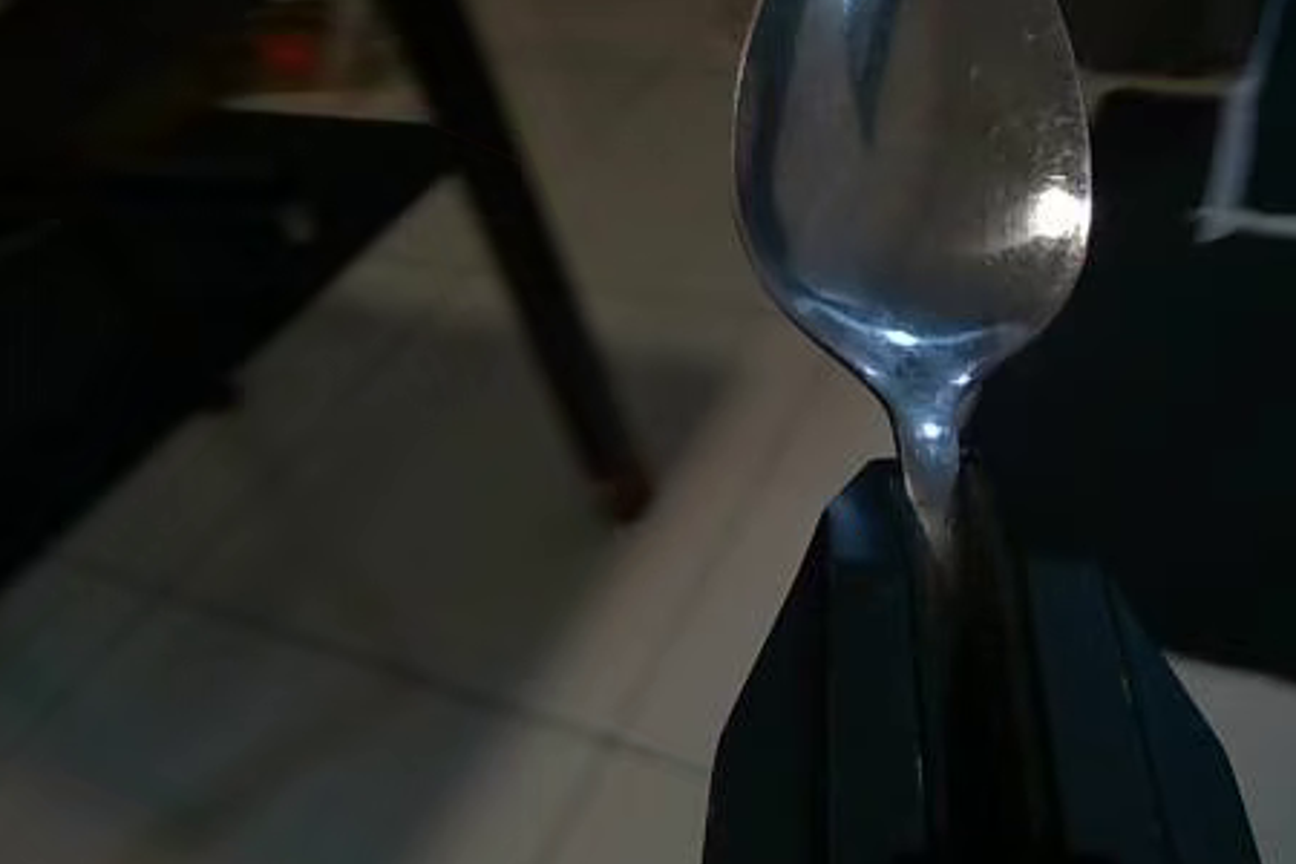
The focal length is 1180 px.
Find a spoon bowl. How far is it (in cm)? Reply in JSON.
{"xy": [908, 165], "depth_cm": 12.3}
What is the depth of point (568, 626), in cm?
101.7
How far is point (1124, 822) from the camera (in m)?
0.068
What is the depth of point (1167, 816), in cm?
6.9
